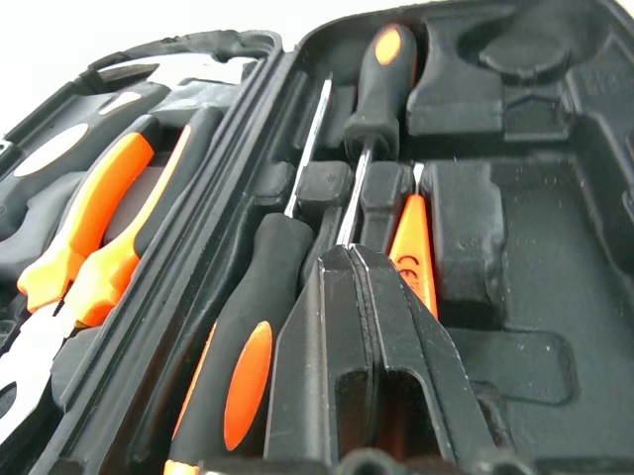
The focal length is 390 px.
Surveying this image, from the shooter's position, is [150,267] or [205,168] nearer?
[150,267]

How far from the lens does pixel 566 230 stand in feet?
0.390

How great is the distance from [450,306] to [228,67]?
177 millimetres

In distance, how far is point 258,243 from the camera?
12.4cm

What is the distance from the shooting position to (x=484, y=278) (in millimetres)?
101

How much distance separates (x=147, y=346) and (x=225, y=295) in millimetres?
25

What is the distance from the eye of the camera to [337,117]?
0.169 meters

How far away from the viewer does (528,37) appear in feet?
0.577

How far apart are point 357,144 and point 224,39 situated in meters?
0.135

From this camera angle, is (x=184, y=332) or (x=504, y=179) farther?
(x=504, y=179)

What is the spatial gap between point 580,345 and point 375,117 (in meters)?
0.097

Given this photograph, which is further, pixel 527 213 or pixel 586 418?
pixel 527 213

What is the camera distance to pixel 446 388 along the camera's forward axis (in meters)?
0.056

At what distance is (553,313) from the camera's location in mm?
104

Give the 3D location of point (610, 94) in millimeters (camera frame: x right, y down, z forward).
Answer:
(98, -49, 130)

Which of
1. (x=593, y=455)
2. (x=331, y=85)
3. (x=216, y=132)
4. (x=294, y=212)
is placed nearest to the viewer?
(x=593, y=455)

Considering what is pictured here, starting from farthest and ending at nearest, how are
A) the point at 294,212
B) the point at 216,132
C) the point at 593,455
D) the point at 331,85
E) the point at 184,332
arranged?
the point at 331,85 > the point at 216,132 > the point at 294,212 > the point at 184,332 > the point at 593,455

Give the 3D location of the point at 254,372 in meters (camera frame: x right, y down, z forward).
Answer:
(-0.015, 0.032, 0.095)

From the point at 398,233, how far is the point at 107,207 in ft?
0.376

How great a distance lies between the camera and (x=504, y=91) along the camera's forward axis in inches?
5.97

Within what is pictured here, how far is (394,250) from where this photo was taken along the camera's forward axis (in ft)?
0.366

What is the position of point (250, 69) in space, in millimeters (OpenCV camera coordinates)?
(-34, -87, 200)

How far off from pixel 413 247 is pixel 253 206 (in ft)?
0.188
